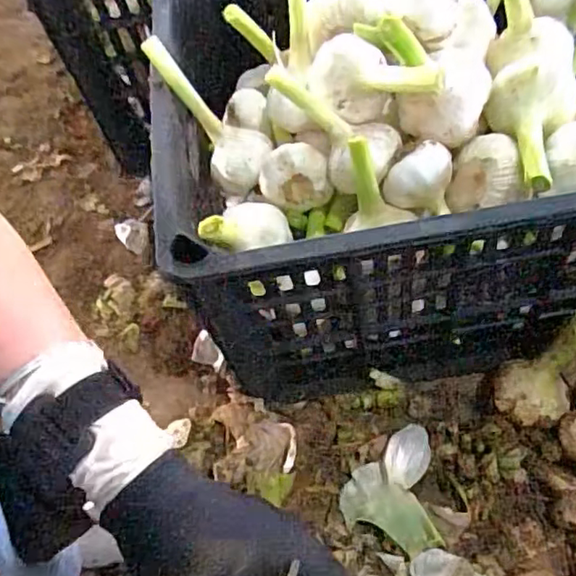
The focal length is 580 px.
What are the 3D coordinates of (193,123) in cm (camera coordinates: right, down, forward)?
(-6.6, -11.7, 44.5)

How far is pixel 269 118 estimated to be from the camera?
45.7 centimetres

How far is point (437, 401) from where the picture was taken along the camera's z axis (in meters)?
0.50

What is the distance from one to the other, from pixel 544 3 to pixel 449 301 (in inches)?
10.05

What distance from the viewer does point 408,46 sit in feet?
1.15

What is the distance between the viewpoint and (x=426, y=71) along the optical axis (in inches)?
13.70

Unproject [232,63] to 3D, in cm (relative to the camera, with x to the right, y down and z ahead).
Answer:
(-4.5, -19.5, 54.1)

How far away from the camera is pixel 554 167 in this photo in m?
0.36

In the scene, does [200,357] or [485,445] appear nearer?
[485,445]

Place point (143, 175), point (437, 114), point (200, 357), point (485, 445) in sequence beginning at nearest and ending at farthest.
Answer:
1. point (437, 114)
2. point (485, 445)
3. point (200, 357)
4. point (143, 175)

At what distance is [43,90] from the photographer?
81.2 centimetres

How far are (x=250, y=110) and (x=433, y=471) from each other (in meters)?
0.33

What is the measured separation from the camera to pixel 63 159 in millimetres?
732

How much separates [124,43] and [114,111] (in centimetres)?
8.6

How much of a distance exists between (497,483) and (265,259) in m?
0.28

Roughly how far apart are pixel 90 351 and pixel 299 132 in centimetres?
23.6

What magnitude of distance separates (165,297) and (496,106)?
1.182ft

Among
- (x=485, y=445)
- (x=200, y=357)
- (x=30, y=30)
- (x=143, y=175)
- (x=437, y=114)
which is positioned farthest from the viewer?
(x=30, y=30)

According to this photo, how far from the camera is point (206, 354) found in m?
0.56

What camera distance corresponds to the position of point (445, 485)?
18.10 inches

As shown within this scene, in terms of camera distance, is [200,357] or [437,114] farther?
[200,357]

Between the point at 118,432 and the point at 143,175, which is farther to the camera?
the point at 143,175

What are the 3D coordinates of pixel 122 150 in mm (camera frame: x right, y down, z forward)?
(-181, -150, 692)
